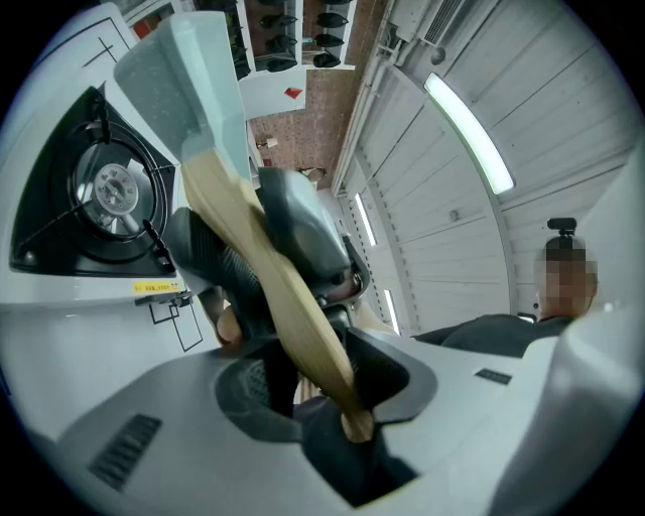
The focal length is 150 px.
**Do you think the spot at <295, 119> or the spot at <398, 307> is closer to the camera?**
The spot at <295, 119>

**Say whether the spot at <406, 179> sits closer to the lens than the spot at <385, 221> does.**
Yes

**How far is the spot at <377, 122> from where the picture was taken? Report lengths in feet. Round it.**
7 feet

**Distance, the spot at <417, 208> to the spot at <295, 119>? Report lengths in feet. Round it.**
8 feet

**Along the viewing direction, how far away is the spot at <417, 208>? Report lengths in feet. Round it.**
7 feet

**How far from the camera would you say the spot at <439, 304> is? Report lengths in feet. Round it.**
7 feet

